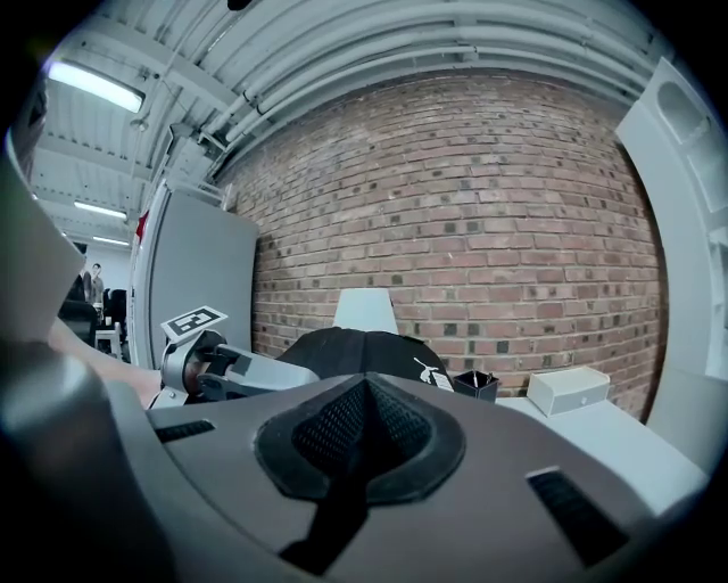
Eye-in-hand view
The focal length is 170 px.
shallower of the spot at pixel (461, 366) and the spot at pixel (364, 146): The spot at pixel (461, 366)
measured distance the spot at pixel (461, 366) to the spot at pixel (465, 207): 55 centimeters
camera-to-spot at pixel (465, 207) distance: 53 centimeters
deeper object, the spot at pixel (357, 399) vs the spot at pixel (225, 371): The spot at pixel (225, 371)
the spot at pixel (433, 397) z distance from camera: 8 centimeters
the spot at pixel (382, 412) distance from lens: 8 centimeters
